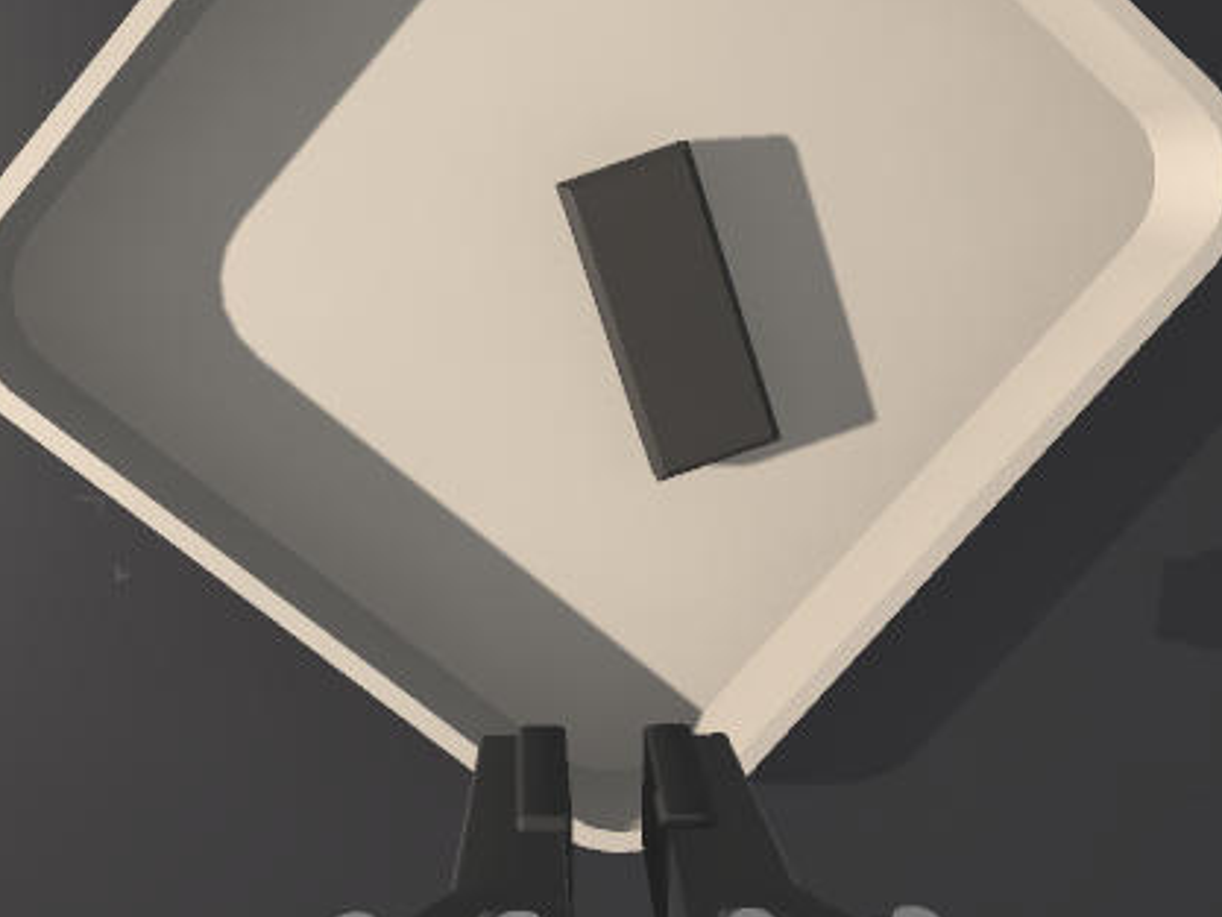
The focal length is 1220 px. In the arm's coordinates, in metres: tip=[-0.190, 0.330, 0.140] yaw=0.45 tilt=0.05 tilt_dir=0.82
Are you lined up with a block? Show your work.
Block: pixel (669, 309)
Spot straight below the gripper: (563, 606)
Error right in the image ≈ 0.016 m
Error up in the image ≈ 0.053 m
Image right, in the arm's axes = (cos(yaw), sin(yaw)) = (cos(0.45), sin(0.45)) = (0.900, 0.435)
Image up, in the arm's axes = (-sin(yaw), cos(yaw)) = (-0.435, 0.900)
Move = error right · image right + error up · image up = 0.016 · (0.900, 0.435) + 0.053 · (-0.435, 0.900) = (-0.009, 0.055) m
New position = tip + move = (-0.190, 0.330) + (-0.009, 0.055) = (-0.199, 0.385) m
Length of the move = √((-0.009)² + 0.055²) = 0.056 m
Lined up (within 0.02 m)? 0.056 ≥ 0.02, so no
